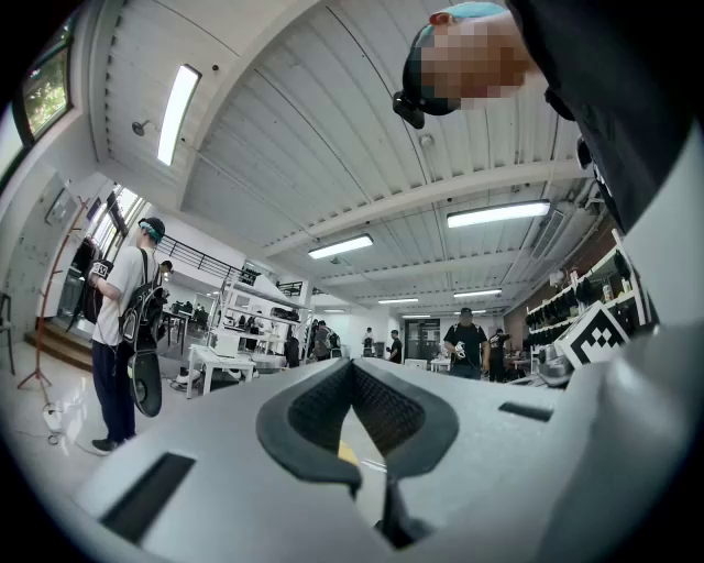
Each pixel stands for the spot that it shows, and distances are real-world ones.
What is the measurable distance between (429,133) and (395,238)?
169.8 cm

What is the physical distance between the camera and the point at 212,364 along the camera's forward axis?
1.30m

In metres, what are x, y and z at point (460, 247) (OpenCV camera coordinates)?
(2.036, -0.573, 2.716)

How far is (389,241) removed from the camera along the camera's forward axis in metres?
2.83

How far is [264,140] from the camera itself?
1.29m

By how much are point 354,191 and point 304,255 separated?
2106 mm

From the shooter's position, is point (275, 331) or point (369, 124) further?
point (275, 331)

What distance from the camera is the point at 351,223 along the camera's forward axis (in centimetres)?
219.7

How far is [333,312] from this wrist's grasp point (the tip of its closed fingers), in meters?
6.06

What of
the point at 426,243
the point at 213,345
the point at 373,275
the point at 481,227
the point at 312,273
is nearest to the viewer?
the point at 213,345

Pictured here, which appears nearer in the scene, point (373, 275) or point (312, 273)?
point (373, 275)

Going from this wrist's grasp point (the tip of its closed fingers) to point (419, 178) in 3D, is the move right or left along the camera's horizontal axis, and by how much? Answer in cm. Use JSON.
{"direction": "right", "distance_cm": 77.1}

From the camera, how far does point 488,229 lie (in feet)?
6.95

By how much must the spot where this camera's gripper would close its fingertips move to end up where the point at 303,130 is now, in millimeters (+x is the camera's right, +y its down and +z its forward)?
(-448, -1455, 1115)

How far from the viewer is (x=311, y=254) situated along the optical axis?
2.77m

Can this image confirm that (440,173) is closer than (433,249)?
Yes

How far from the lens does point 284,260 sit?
3856 millimetres

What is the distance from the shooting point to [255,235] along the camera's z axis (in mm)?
2995

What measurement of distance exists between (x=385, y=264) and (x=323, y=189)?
2.22 meters

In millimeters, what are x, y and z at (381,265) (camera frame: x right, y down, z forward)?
(709, -306, 3724)

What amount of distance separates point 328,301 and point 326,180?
4378mm

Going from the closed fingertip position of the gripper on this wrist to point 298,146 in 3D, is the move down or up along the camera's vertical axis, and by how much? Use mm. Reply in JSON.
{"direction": "up", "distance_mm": 1399}

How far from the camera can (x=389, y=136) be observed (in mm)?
1238

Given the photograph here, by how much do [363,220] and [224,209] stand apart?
2.30 meters

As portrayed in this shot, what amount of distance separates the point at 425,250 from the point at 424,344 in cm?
350.6

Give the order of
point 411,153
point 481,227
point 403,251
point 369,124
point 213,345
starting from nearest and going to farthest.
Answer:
point 369,124 < point 411,153 < point 213,345 < point 481,227 < point 403,251

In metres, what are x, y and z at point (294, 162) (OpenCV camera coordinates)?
(-0.612, -1.289, 1.563)
